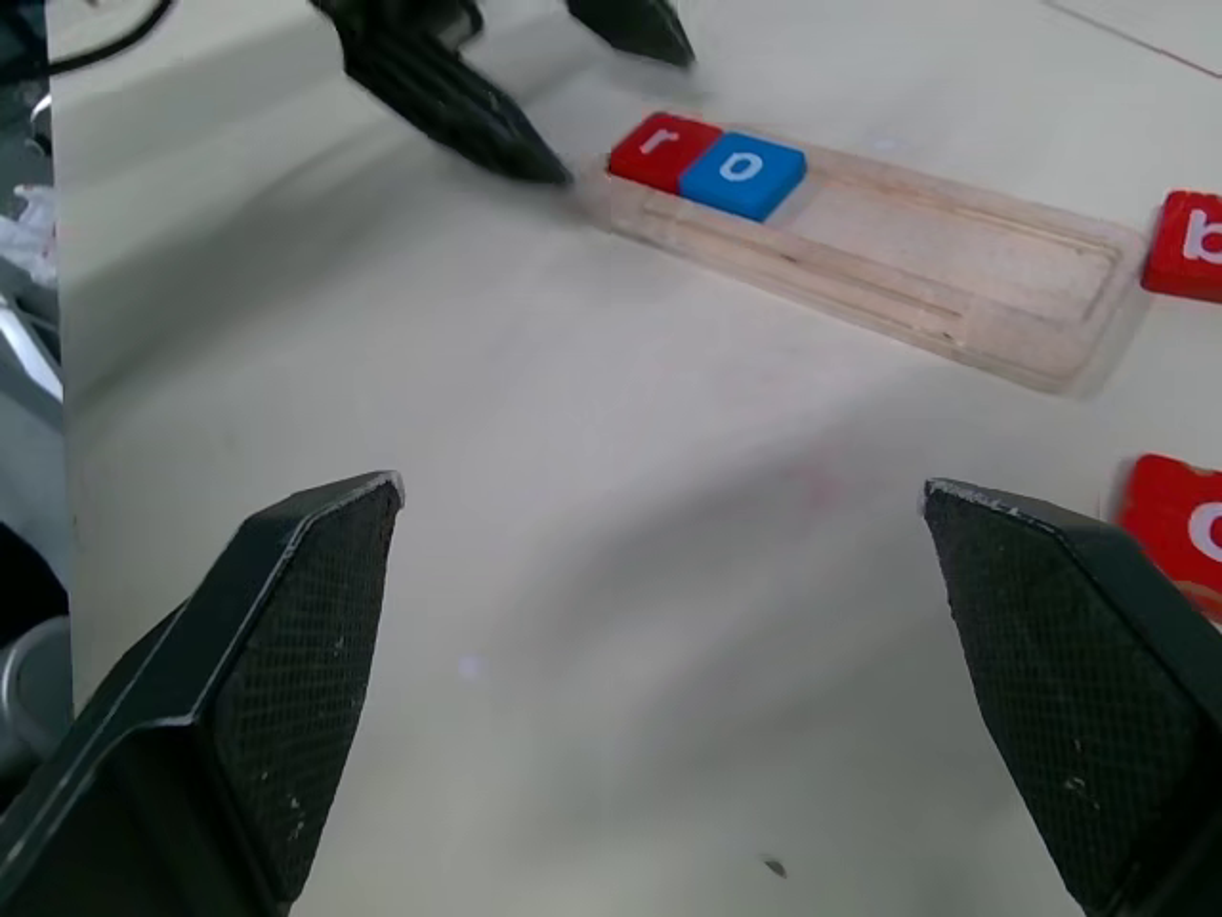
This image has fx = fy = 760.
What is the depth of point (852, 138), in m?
0.243
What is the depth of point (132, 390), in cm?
26.3
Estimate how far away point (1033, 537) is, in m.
0.077
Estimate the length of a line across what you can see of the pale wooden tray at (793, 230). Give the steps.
True size ≈ 16.7 cm
Endpoints: (587, 174), (1112, 317)
Size in pixels = √((1112 − 587)² + (317 − 174)²) = 544 px
